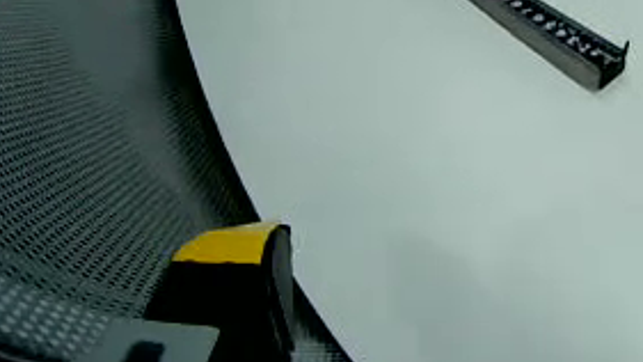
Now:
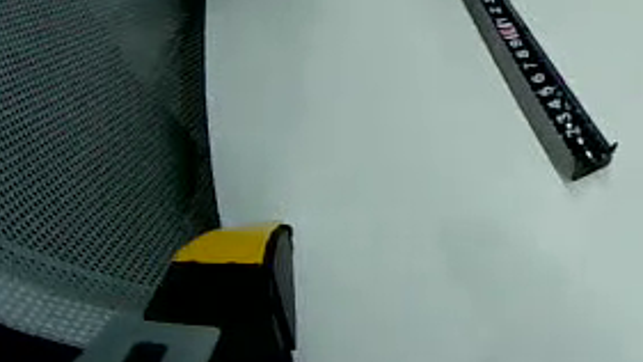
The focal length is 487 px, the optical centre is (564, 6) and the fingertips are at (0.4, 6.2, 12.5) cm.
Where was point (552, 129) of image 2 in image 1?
[566, 51]
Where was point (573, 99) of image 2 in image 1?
[576, 25]
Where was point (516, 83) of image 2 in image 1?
[516, 27]
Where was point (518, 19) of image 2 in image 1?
out of view
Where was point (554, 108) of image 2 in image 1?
[562, 36]
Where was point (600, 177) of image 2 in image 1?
[621, 81]
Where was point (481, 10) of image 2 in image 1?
out of view
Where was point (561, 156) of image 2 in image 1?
[580, 70]
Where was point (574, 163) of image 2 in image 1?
[596, 72]
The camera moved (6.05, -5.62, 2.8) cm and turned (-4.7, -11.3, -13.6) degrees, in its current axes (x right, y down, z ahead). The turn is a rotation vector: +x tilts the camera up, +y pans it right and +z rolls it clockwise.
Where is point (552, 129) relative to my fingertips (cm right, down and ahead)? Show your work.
In image 1: (566, 51)
Lens distortion: small
Without the rotation = (566, 51) rotated by (4.7, 11.3, 13.6) degrees = (656, 22)
Shift in y = 22 - 129 = -107 px
Pixels from centre = 22 - 6 = 16 px
Depth = (focal length * move down - pixels from centre * move ahead) / shift = (487 * (-5.62) - 16 * 2.8) / (-107) = (-2736.94 - 44.8) / (-107) = -2781.74 / (-107) = 26.0 cm
Right of the camera = (x - centre x) * depth / focal length = (552 - 564) * 26.0 / 487 = -0.6 cm
Down from the camera = (y - centre y) * depth / focal length = (129 - 6) * 26.0 / 487 = 6.6 cm
From the fingertips = (right, down, depth) - fingertips = (-0.6, 6.6, 26.0) - (0.4, 6.2, 12.5) = (-1.0, 0.4, 13.5) cm
Between the fingers? no
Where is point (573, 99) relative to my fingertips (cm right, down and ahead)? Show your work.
In image 1: (576, 25)
Lens distortion: small
Without the rotation = (576, 25) rotated by (4.7, 11.3, 13.6) degrees = (673, -1)
Shift in x = 673 - 573 = 100 px
Pixels from centre = 673 - 564 = 109 px
Depth = (focal length * move right - pixels from centre * move ahead) / shift = (487 * 6.05 - 109 * 2.8) / 100 = (2946.35 - 305.2) / 100 = 2641.15 / 100 = 26.4 cm
Right of the camera = (x - centre x) * depth / focal length = (573 - 564) * 26.4 / 487 = 0.5 cm
Down from the camera = (y - centre y) * depth / focal length = (99 - 6) * 26.4 / 487 = 5.0 cm
From the fingertips = (right, down, depth) - fingertips = (0.5, 5.0, 26.4) - (0.4, 6.2, 12.5) = (0.1, -1.2, 13.9) cm
Between the fingers? no
